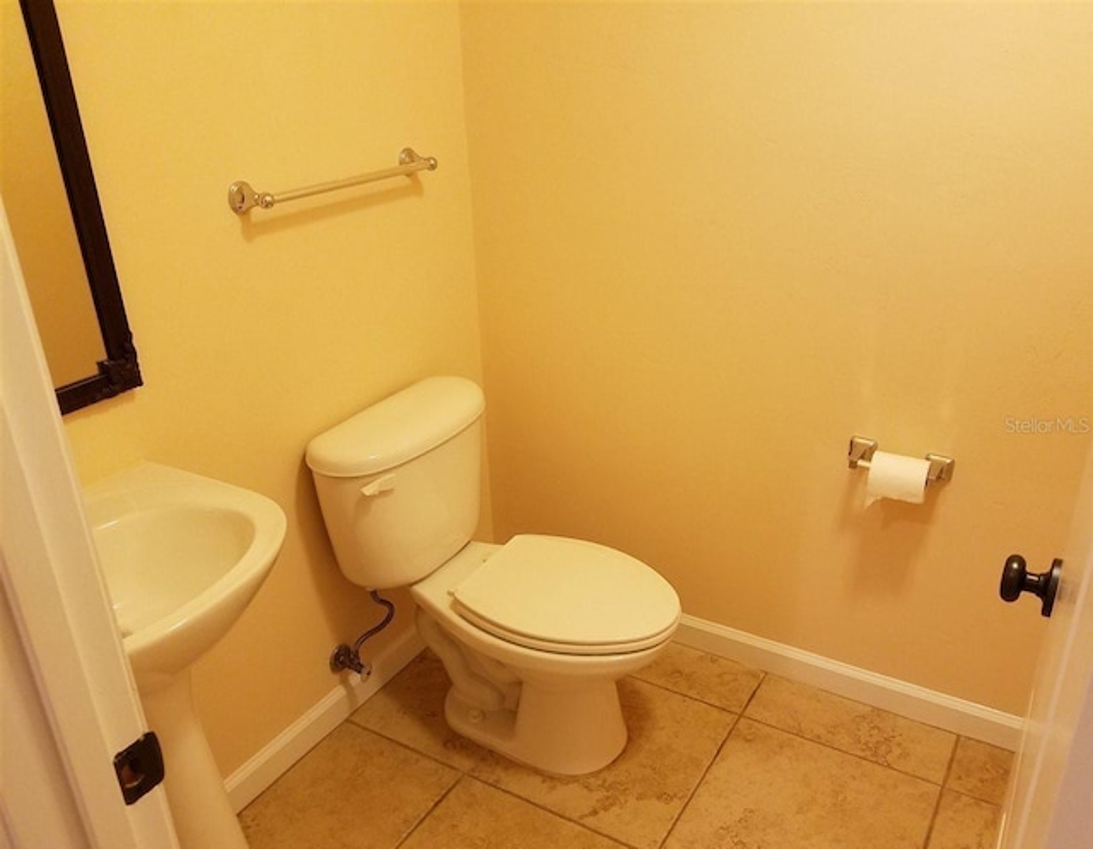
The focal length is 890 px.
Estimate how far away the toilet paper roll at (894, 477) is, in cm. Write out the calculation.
Endpoints: (866, 477), (928, 477)
True size ≈ 12.2 cm
Size in the image = 928 - 866 = 62 px
Distance = focal length × true size / size in the image = 890 × 12.2 / 62 = 175.1 cm
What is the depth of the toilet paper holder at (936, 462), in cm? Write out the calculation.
Endpoints: (847, 450), (953, 472)
True size ≈ 22.6 cm
Size in the image = √((953 - 847)² + (472 - 450)²) = 108 px
Distance = focal length × true size / size in the image = 890 × 22.6 / 108 = 186.2 cm
